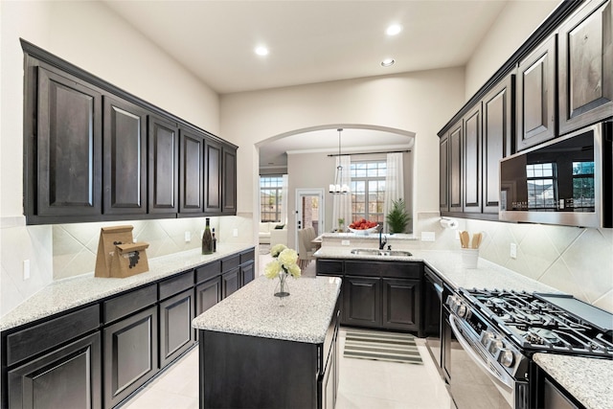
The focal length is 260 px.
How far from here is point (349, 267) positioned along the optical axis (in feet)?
10.3

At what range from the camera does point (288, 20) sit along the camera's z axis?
257cm

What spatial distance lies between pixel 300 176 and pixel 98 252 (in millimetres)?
6421

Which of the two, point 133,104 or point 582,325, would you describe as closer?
point 582,325

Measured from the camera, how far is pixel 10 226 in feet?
4.75

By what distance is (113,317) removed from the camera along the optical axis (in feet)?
6.00

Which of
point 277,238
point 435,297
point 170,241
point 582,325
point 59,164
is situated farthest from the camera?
point 277,238

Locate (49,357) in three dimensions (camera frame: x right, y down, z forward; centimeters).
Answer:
(-145, 86, 145)

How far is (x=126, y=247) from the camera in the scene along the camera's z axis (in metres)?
2.15

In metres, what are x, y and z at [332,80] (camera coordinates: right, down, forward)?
(0.39, -1.81, 3.78)

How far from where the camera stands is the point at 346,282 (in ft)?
10.3

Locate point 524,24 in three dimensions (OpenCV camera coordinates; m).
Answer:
(1.80, -1.48, 2.12)

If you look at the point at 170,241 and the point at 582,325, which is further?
the point at 170,241

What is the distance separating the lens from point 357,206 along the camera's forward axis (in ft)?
25.8

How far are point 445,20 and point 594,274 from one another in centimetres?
249

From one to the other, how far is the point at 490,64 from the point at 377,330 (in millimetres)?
3200

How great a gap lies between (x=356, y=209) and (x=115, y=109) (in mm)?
6585

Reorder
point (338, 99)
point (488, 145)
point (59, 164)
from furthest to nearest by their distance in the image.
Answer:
1. point (338, 99)
2. point (488, 145)
3. point (59, 164)

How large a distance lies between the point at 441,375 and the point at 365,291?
1047 mm

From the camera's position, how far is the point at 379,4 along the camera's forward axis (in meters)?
2.37

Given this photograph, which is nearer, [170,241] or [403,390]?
[403,390]

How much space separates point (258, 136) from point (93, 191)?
2.53 metres

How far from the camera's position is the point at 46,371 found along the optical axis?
144cm
